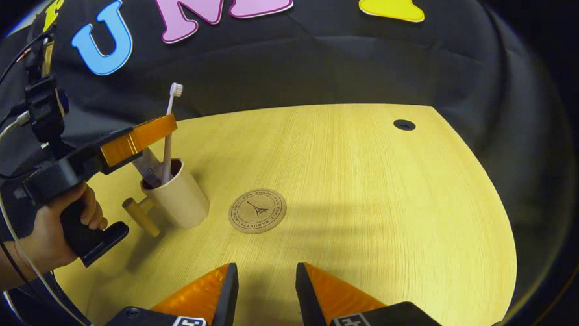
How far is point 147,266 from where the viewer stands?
0.228 m

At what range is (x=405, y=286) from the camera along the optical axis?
0.165 metres

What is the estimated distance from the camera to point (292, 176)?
0.362 m

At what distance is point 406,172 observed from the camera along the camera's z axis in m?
0.315

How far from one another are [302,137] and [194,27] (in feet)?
1.438

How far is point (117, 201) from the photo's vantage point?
377 mm

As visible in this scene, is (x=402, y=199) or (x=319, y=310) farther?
(x=402, y=199)

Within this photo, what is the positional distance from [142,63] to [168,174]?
0.527 m

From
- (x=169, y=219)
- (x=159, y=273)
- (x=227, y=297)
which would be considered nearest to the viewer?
(x=227, y=297)

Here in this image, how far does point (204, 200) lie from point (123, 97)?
26.42 inches

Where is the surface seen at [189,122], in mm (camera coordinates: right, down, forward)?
(-361, -176, 690)

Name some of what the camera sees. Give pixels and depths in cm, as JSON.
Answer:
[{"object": "beige cup", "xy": [183, 199], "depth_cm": 26.7}, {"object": "round brown coaster", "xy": [257, 210], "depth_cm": 30.6}, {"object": "toothpaste tube", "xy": [148, 168], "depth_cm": 23.7}, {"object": "light wooden desktop", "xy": [378, 209], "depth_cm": 26.7}]

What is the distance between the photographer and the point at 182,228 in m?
0.289

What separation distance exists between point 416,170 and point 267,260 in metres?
0.288

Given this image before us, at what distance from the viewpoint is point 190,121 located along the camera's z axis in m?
0.700

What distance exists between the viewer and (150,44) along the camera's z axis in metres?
0.416

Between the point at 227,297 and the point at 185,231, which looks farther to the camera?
the point at 185,231

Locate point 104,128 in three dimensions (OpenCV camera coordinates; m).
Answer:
(-0.823, -0.198, 0.656)
